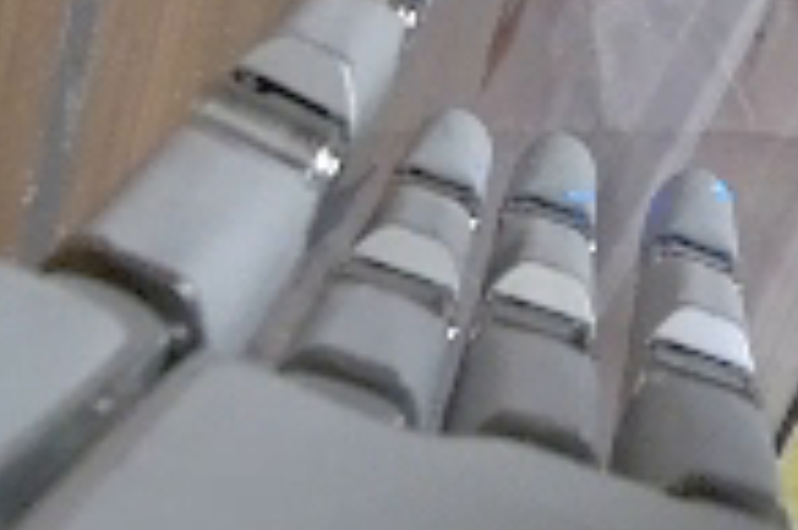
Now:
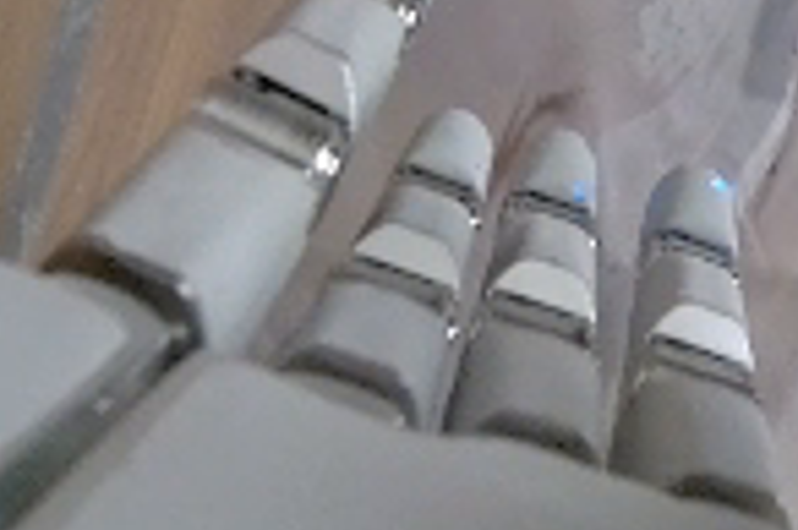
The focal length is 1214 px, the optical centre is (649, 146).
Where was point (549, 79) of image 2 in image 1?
out of view
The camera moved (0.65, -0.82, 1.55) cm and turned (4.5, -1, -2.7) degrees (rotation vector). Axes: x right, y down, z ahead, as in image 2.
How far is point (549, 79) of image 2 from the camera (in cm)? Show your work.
In image 1: out of view, so can't triangulate
Depth by eye ≈ 50.9 cm
